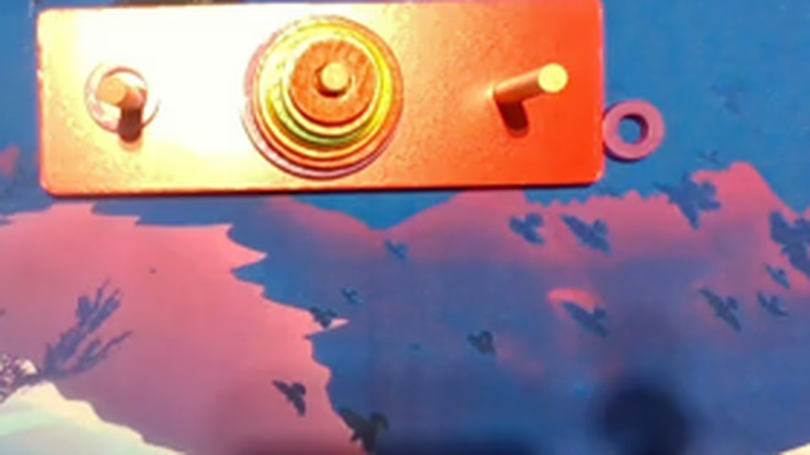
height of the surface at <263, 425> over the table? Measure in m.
0.000 m.
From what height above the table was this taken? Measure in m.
0.424 m.
